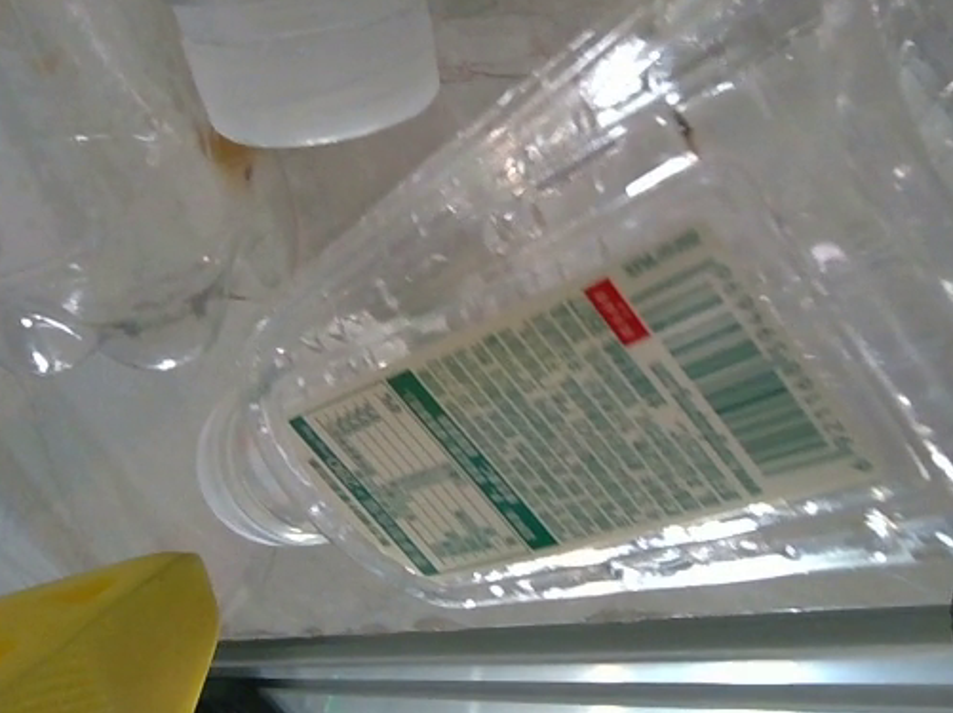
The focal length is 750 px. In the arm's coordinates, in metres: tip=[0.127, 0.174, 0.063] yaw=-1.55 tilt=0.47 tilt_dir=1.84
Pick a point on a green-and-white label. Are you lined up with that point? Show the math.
Green-and-white label: at (581, 398)
Spot straight below the gripper: (583, 586)
Offset right in the picture ≈ 0.003 m
Offset up in the picture ≈ 0.035 m
Picture right, in the arm's axes = (cos(yaw), sin(yaw)) = (cos(-1.55), sin(-1.55)) = (0.021, -1.000)
Picture up, in the arm's axes = (-sin(yaw), cos(yaw)) = (1.000, 0.021)
Move = offset right × picture right + offset up × picture up = 0.003 × (0.021, -1.000) + 0.035 × (1.000, 0.021) = (0.035, -0.002) m
Target = tip + move = (0.127, 0.174) + (0.035, -0.002) = (0.162, 0.172) m
Length of the move = √(0.035² + (-0.002)²) = 0.035 m
Lined up (within 0.02 m)? 0.035 ≥ 0.02, so no
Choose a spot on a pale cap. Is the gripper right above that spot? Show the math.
Pale cap: at (305, 46)
Spot straight below the gripper: (583, 586)
Offset right in the picture ≈ -0.043 m
Offset up in the picture ≈ 0.058 m
Picture right, in the arm's axes = (cos(yaw), sin(yaw)) = (cos(-1.55), sin(-1.55)) = (0.021, -1.000)
Picture up, in the arm's axes = (-sin(yaw), cos(yaw)) = (1.000, 0.021)
Move = offset right × picture right + offset up × picture up = -0.043 × (0.021, -1.000) + 0.058 × (1.000, 0.021) = (0.057, 0.044) m
Target = tip + move = (0.127, 0.174) + (0.057, 0.044) = (0.184, 0.218) m
Length of the move = √(0.057² + 0.044²) = 0.072 m
Lined up (within 0.02 m)? 0.072 ≥ 0.02, so no
